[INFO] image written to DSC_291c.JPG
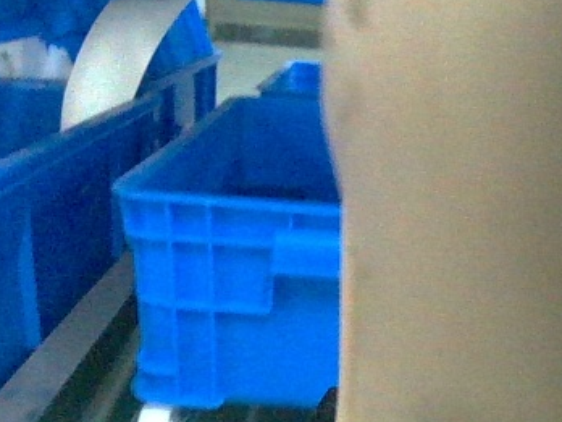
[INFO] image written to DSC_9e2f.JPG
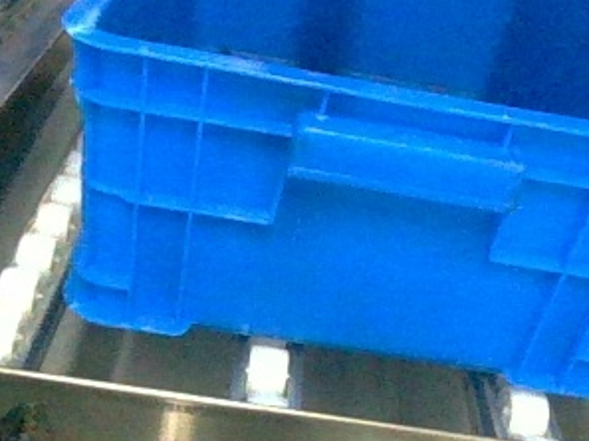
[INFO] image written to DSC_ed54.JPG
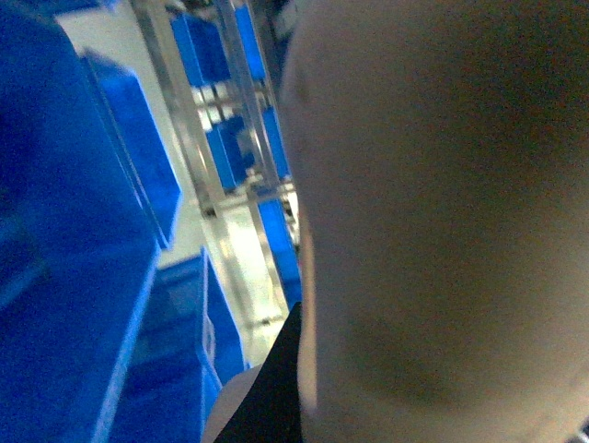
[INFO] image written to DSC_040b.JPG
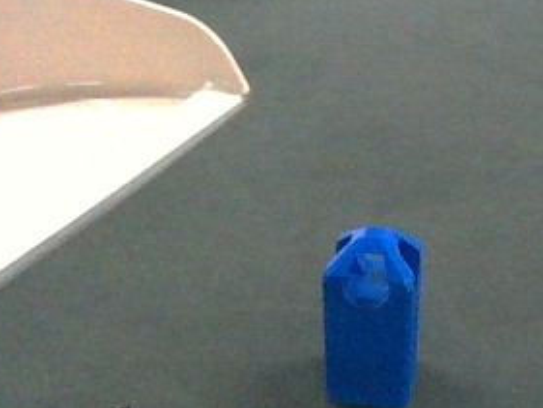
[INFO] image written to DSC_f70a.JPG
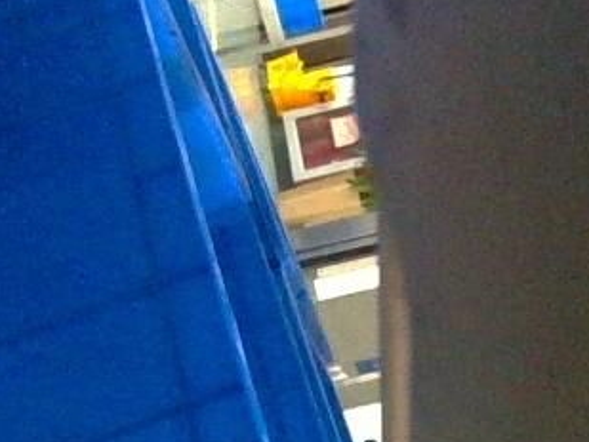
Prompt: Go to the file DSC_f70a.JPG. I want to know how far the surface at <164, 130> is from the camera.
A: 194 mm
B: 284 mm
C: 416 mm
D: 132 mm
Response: C

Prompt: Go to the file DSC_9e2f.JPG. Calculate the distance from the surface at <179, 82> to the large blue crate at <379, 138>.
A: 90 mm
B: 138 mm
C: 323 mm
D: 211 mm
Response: A

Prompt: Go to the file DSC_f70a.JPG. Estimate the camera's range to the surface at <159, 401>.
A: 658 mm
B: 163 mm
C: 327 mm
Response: C

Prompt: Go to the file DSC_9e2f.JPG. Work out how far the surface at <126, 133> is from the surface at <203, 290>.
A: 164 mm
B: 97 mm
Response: B

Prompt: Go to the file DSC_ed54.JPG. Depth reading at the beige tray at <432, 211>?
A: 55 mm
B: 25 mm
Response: A

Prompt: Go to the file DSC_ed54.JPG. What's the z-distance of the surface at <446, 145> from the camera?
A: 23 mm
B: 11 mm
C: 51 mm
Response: C

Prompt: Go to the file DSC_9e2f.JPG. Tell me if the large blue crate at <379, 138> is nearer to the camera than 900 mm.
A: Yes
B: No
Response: A

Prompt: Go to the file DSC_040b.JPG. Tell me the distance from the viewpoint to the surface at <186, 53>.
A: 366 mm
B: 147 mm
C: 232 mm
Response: A

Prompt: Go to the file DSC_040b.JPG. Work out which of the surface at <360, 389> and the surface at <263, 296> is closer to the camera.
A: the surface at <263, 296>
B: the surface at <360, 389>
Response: B

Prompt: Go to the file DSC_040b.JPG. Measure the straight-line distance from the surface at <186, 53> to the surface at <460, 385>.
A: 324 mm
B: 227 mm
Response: B

